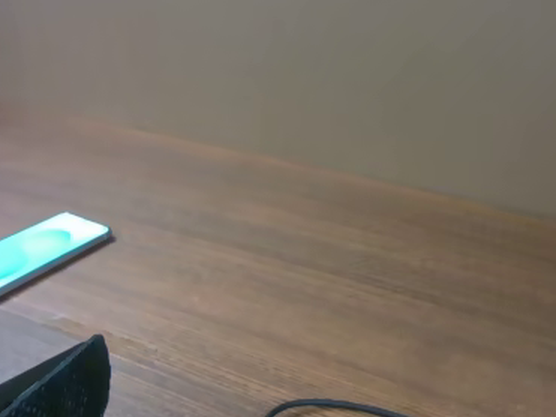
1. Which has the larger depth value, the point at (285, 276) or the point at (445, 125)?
The point at (445, 125)
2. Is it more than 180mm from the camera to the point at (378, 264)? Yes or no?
Yes
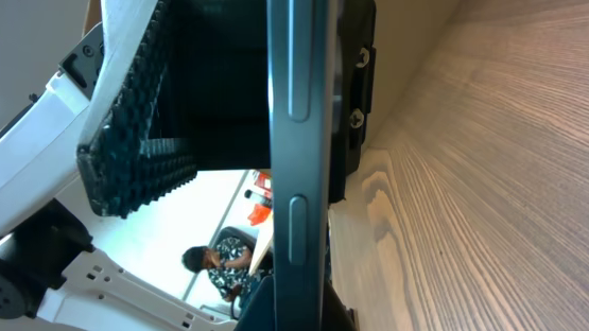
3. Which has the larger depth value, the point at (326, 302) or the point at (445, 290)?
The point at (445, 290)
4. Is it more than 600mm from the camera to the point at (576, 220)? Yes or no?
No
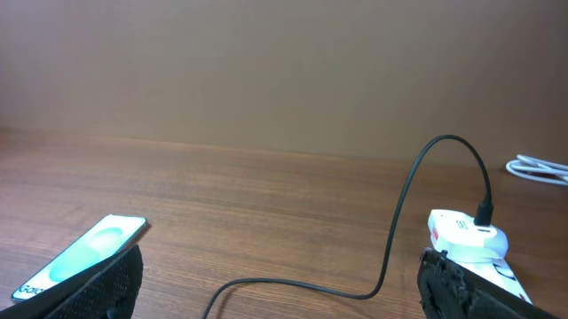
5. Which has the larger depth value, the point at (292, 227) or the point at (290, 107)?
The point at (290, 107)
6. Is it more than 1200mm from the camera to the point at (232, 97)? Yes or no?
No
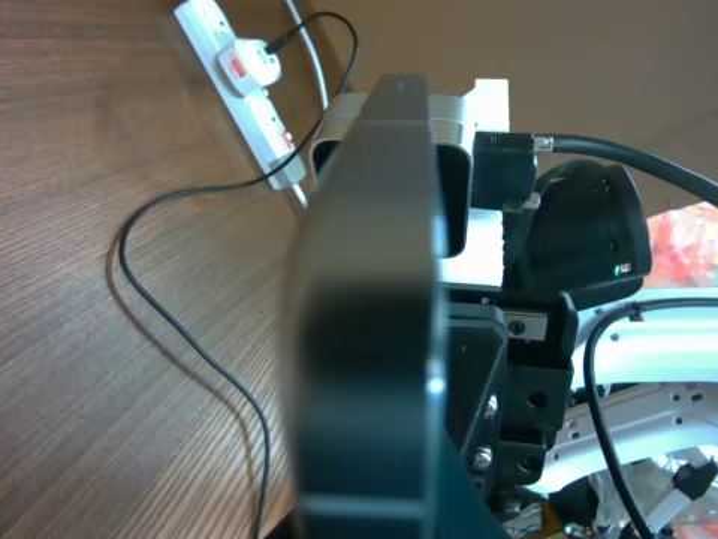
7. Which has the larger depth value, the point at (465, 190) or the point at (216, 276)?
The point at (216, 276)
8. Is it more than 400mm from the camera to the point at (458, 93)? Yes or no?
Yes
